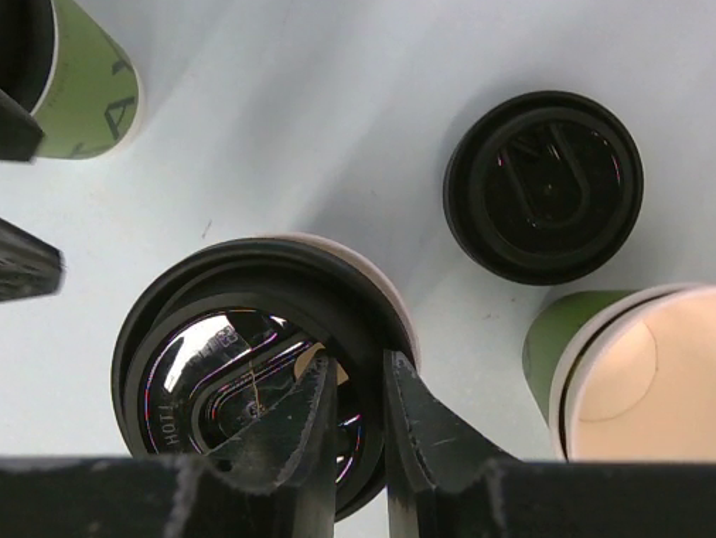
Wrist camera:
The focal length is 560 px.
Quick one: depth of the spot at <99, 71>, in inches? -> From where the picture was taken, the spot at <99, 71> is about 9.4 inches away.
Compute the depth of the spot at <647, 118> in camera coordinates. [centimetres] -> The spot at <647, 118> appears at a camera distance of 28.0 centimetres.
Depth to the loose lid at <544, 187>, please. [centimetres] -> The distance from the camera to the loose lid at <544, 187> is 24.9 centimetres.
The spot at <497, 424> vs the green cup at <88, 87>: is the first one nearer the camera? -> no
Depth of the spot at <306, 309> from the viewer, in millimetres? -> Measured from the camera, the spot at <306, 309> is 142 millimetres away.
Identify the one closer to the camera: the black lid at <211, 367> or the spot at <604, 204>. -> Depth-wise, of the black lid at <211, 367> and the spot at <604, 204>, the nearer is the black lid at <211, 367>.
